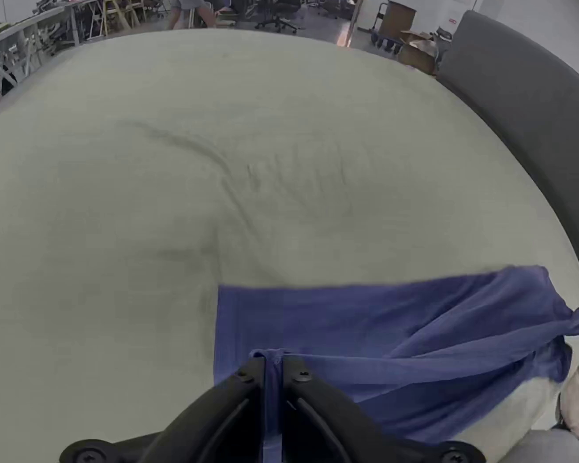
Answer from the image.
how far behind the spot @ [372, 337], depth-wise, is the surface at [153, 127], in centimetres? 17.2cm.
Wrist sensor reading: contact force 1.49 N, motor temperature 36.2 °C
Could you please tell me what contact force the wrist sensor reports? 1.49 N
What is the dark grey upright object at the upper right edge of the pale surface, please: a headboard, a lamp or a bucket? Headboard
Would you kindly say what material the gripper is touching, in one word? Fabric
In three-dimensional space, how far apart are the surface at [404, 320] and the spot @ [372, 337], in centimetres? 3.6cm.
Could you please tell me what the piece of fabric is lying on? A pale, cloth-covered surface
